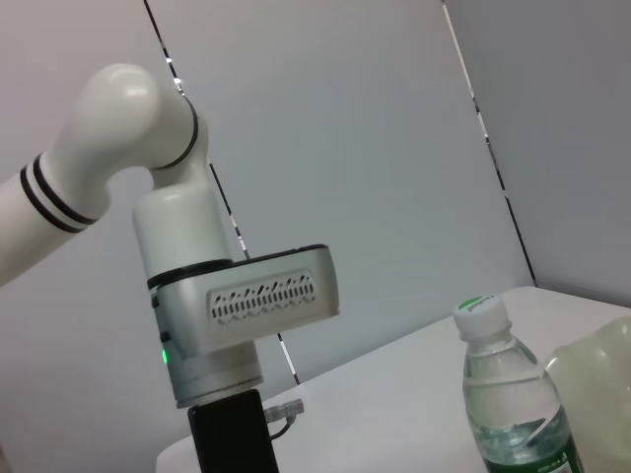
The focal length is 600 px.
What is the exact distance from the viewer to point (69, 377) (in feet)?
2.703

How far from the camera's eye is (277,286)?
0.374 meters

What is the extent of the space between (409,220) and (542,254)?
0.204 metres

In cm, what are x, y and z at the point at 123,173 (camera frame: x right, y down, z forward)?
(-27.1, -8.8, 81.8)

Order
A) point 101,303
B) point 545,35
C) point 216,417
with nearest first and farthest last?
point 216,417 → point 545,35 → point 101,303

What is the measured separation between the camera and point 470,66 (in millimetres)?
886

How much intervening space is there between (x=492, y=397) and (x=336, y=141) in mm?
565

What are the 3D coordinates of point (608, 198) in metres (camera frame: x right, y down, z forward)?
(0.335, -0.046, 0.704)

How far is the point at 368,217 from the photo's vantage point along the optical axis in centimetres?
89.6

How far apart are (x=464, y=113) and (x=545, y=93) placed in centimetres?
17.8

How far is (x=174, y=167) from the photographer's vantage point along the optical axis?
42.3cm

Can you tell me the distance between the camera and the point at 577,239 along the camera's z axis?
798 millimetres

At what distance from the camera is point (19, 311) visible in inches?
31.70

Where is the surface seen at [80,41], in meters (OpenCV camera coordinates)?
(-0.322, -0.262, 0.803)

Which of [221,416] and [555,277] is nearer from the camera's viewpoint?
[221,416]

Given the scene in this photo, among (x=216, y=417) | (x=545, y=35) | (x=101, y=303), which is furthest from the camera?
(x=101, y=303)

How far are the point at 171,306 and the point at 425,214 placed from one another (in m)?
0.605

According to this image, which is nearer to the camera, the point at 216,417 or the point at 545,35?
the point at 216,417

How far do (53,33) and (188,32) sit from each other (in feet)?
0.572

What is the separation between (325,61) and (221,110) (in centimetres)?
16.7

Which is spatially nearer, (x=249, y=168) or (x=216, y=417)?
(x=216, y=417)

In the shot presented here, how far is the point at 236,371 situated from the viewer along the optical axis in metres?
0.381

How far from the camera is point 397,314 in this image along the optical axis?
919mm
